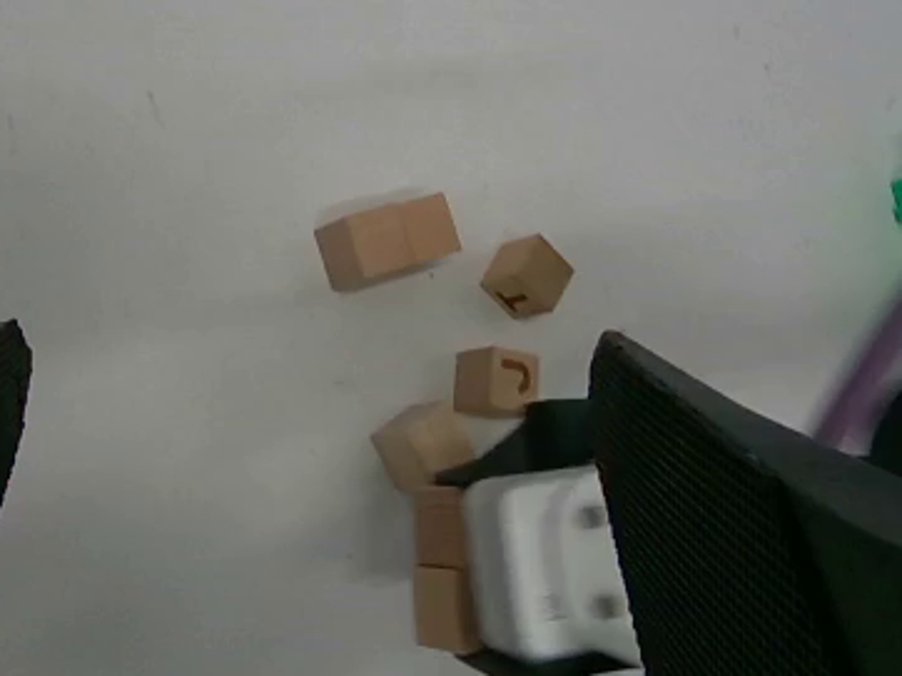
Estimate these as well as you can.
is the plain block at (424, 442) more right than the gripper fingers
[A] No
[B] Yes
[B] Yes
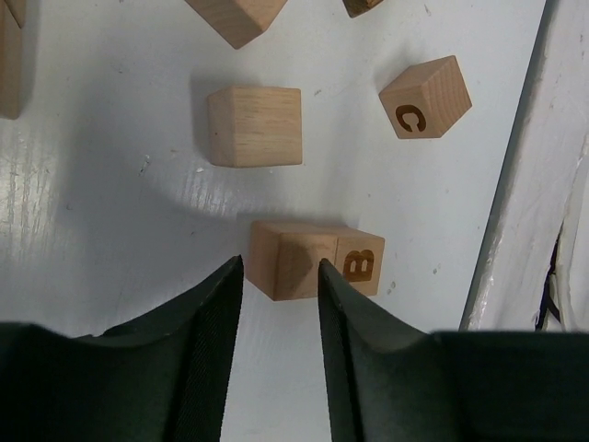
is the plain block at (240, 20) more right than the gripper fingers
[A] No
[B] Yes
[A] No
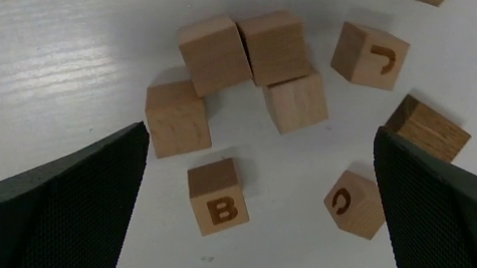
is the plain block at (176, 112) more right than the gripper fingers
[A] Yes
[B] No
[B] No
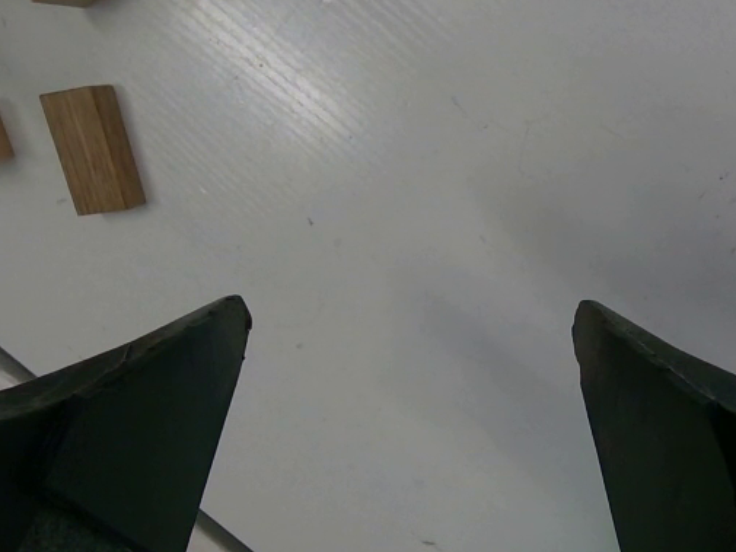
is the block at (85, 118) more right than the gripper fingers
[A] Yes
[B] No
[B] No
